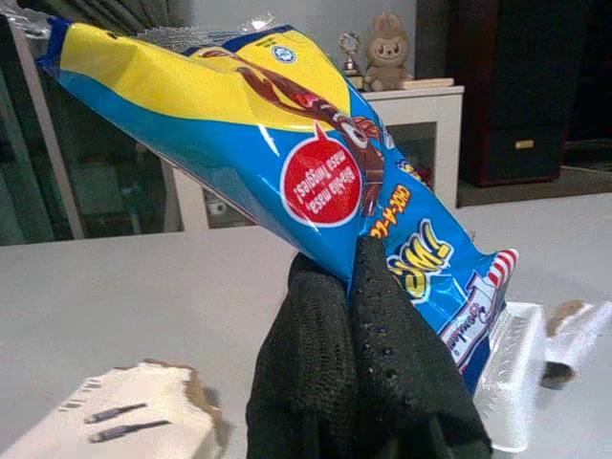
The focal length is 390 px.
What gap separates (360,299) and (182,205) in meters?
0.977

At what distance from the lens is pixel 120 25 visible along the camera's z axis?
1.118 metres

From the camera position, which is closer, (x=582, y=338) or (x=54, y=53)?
(x=54, y=53)

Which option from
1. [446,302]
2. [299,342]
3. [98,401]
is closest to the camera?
[299,342]

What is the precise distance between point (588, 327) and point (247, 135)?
31.3 centimetres

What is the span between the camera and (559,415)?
0.749 ft

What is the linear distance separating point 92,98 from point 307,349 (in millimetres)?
60

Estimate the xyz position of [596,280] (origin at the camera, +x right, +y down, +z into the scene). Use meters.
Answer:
(0.280, 0.050, 0.372)

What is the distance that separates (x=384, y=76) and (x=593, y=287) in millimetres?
1027

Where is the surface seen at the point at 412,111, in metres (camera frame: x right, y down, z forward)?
(0.266, -0.300, 0.986)

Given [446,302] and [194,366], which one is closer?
[446,302]

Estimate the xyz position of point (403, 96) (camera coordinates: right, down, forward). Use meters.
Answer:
(0.239, -0.335, 0.974)

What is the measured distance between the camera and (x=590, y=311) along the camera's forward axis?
0.303m

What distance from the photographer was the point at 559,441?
0.214m

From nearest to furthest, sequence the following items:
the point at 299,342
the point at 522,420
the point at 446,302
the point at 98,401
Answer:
the point at 299,342 < the point at 446,302 < the point at 522,420 < the point at 98,401

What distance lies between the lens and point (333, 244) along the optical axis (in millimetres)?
83

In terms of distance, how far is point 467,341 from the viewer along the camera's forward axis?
110 mm

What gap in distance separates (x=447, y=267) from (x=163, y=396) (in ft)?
0.644

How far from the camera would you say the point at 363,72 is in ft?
4.156

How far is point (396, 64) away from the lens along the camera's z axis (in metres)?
1.228

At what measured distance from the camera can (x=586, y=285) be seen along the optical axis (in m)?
0.364

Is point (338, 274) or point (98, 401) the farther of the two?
point (98, 401)
